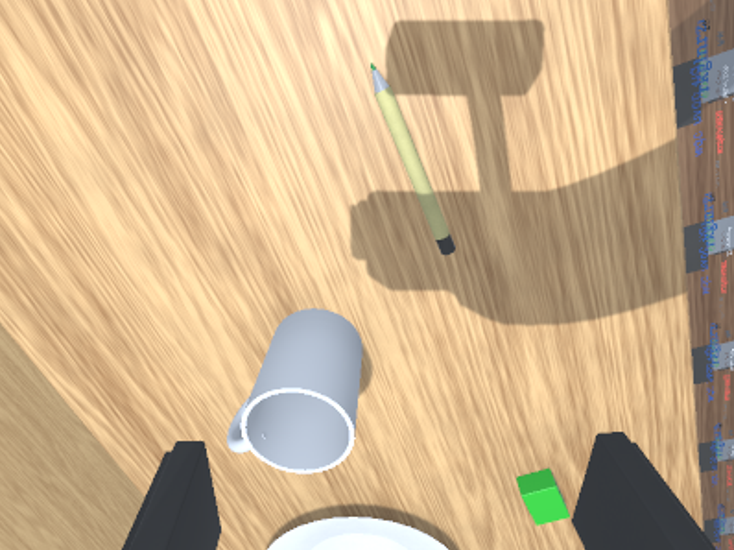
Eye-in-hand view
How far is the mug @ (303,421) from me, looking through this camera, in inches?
about 13.4 in
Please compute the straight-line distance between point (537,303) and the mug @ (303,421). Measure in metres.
about 0.189 m
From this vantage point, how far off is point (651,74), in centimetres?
about 27.9 cm
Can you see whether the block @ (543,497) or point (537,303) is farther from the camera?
the block @ (543,497)
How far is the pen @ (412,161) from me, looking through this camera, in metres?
about 0.295 m
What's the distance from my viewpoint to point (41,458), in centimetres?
about 54.1 cm
